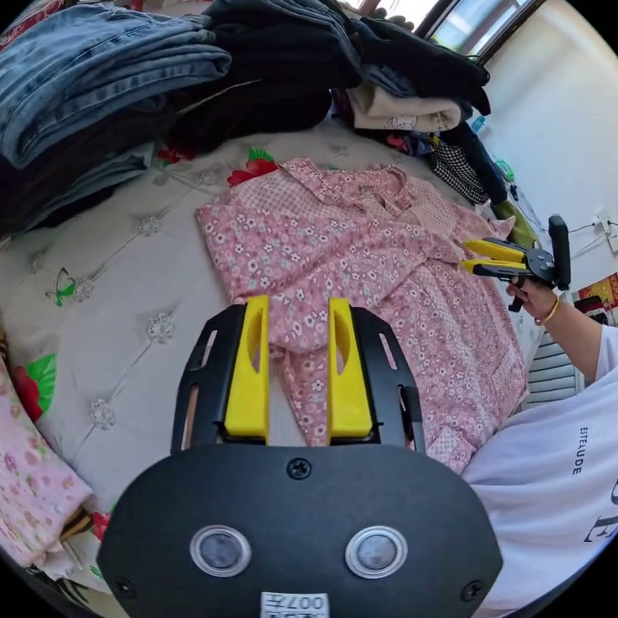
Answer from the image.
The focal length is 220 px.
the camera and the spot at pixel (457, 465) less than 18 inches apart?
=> yep
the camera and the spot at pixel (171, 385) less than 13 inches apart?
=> yep
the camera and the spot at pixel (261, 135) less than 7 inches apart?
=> nope
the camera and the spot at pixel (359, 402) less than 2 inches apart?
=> nope
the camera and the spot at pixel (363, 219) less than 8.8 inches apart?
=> nope
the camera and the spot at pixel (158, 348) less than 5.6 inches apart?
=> nope
